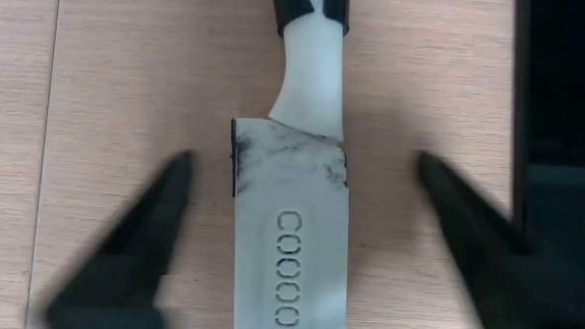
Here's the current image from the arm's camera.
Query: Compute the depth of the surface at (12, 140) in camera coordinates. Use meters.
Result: 0.136 m
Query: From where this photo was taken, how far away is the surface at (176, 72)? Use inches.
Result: 5.6 in
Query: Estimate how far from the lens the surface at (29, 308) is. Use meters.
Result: 0.130 m
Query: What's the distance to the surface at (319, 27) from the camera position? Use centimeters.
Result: 12.4 cm
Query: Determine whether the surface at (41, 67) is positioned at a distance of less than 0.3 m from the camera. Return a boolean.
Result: True
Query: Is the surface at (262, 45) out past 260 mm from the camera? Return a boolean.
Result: False
